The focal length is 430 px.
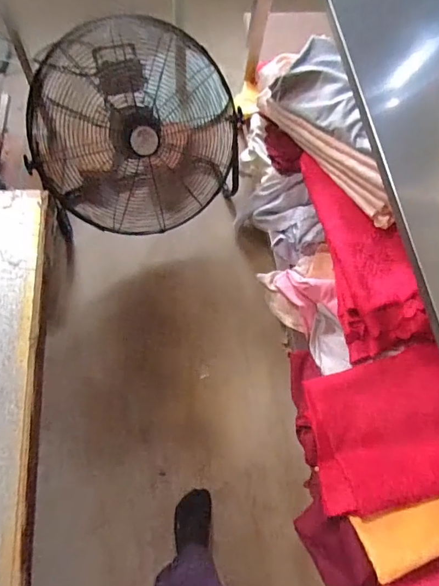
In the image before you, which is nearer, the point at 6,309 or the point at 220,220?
the point at 6,309

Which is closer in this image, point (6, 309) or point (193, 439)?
point (6, 309)

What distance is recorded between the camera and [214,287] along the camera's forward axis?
1.347 meters

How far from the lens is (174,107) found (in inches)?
49.01

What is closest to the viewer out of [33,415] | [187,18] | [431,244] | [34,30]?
[33,415]

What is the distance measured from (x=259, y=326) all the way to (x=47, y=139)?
85.5 cm

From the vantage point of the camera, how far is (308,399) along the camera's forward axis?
106.5 cm

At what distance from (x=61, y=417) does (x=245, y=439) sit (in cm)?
49.9

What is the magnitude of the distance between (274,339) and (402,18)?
1.076 metres

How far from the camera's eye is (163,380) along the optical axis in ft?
3.970

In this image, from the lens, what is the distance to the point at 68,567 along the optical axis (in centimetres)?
102.1

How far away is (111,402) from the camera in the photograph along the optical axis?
1165 mm

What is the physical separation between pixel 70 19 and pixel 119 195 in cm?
50.5

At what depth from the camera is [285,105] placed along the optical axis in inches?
45.25

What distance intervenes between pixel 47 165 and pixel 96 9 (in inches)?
18.19

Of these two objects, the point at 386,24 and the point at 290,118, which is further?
the point at 386,24

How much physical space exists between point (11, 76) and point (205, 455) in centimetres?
131.6

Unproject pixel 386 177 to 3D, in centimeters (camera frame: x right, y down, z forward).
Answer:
(23.0, -15.8, 58.4)

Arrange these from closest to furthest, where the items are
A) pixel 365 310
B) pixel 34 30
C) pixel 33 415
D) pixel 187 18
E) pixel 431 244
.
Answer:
pixel 33 415 < pixel 365 310 < pixel 34 30 < pixel 431 244 < pixel 187 18

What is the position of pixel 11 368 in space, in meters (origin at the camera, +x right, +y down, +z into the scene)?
(-0.278, 0.101, 0.571)

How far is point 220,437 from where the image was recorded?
1.191 metres

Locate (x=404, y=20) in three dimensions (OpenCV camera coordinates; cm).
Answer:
(57.9, -85.0, 132.9)

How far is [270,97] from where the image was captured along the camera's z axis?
116.1cm
